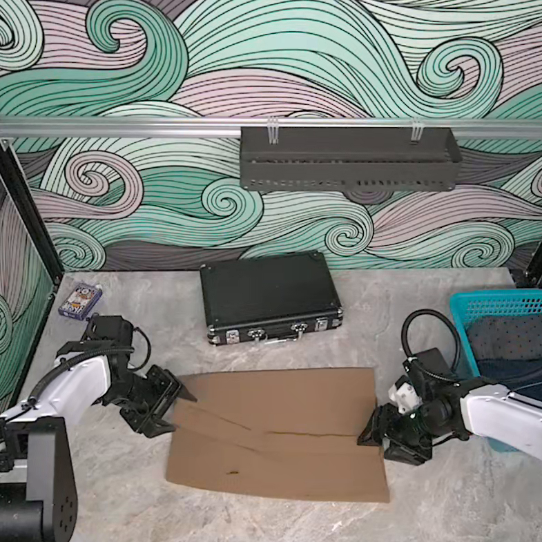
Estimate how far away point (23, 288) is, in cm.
113.3
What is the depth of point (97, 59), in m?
0.88
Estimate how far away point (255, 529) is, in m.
0.85
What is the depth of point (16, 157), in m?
1.04
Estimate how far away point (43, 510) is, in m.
0.47
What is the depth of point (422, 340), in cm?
111.2
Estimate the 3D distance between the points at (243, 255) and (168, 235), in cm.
18.7
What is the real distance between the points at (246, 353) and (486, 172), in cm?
64.1
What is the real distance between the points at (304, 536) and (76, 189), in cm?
85.1
